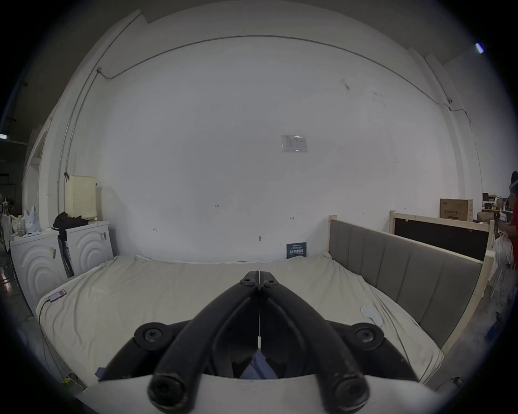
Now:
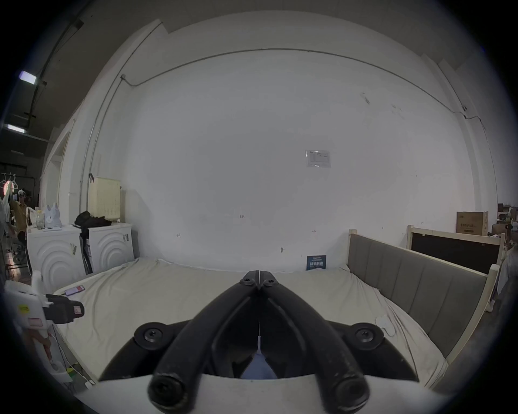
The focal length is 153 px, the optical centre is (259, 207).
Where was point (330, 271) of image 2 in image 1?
[311, 259]
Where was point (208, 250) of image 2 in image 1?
[185, 243]
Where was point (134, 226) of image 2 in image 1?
[111, 223]
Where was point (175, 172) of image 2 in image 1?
[149, 164]
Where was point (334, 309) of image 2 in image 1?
[316, 298]
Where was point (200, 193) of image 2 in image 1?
[173, 185]
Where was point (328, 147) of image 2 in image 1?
[305, 133]
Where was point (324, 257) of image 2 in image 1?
[304, 244]
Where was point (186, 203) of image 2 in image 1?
[160, 195]
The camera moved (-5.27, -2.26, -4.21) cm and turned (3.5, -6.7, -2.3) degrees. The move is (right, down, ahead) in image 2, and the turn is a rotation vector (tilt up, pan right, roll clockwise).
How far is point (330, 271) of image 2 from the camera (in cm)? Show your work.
In image 1: (311, 259)
Lens distortion: too large to triangulate
Depth ~ 110.2 cm
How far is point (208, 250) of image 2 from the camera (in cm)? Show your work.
In image 1: (185, 243)
Lens distortion: too large to triangulate
Depth ~ 133.2 cm
